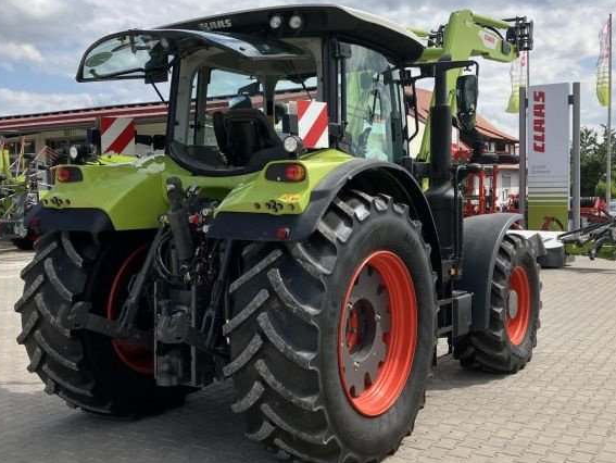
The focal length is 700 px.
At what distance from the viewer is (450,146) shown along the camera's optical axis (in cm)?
525

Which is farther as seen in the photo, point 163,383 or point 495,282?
point 495,282

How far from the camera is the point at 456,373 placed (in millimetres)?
5972

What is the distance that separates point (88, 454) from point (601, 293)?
8.93 meters

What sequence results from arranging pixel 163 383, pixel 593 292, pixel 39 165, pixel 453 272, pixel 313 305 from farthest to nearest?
pixel 39 165, pixel 593 292, pixel 453 272, pixel 163 383, pixel 313 305

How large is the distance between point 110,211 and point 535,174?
42.5ft

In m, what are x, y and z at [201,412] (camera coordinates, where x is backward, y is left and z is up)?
(-4.96, 0.75, -1.27)

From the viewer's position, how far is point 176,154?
189 inches

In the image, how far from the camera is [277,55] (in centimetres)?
396

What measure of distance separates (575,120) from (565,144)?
55 cm

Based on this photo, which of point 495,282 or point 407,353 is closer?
point 407,353

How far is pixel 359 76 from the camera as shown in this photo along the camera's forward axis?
15.3 ft

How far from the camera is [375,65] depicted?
485 cm

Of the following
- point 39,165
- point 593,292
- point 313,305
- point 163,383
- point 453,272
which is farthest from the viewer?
point 39,165

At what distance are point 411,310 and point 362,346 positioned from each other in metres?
0.43

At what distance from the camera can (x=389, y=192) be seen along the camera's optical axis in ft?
14.9

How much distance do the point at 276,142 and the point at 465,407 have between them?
2345mm

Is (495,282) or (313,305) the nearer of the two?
(313,305)

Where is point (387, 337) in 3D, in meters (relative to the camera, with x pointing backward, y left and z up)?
(-4.25, -0.48, -0.64)

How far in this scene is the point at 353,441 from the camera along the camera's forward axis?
3605 millimetres

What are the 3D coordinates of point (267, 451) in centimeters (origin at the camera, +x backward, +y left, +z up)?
(-377, 21, -118)

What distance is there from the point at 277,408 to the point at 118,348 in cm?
160

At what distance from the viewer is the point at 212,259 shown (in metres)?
4.01
